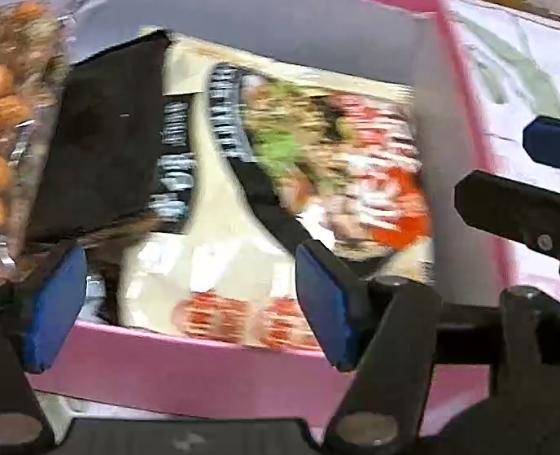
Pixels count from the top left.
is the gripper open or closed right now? the gripper is open, with a gap between its fingers.
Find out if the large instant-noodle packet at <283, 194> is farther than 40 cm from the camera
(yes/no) no
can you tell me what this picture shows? a black and blue gripper is held over a pink-edged box with a large cream food packet and a dark flat pack inside, next to a clear bag of round orange-brown things.
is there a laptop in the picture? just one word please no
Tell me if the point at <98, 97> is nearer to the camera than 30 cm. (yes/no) yes
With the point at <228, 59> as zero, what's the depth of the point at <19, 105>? -5.2 cm
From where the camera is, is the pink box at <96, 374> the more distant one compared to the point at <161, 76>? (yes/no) no
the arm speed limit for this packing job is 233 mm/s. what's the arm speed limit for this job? the arm speed limit is 233 mm/s.
